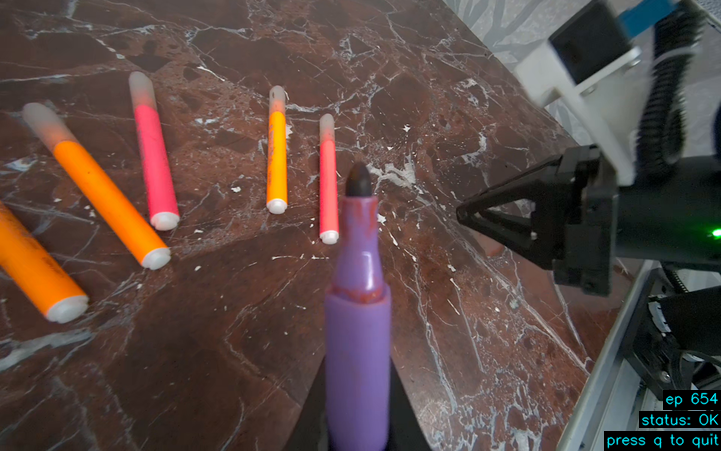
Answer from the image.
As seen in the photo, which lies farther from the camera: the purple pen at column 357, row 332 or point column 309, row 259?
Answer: Probably point column 309, row 259.
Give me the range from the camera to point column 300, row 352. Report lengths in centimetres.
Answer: Its depth is about 16.6 cm.
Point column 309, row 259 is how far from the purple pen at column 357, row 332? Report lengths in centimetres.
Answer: ~15.1 cm
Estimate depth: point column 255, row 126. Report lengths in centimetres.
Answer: About 24.0 cm from the camera.
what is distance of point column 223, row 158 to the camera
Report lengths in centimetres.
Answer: Approximately 21.2 cm.
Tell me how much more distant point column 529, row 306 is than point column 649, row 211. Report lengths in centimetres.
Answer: The gap is 11.6 cm.
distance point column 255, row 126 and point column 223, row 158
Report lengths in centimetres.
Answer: Approximately 4.8 cm.
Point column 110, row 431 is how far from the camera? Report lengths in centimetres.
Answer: It's roughly 12.3 cm from the lens.
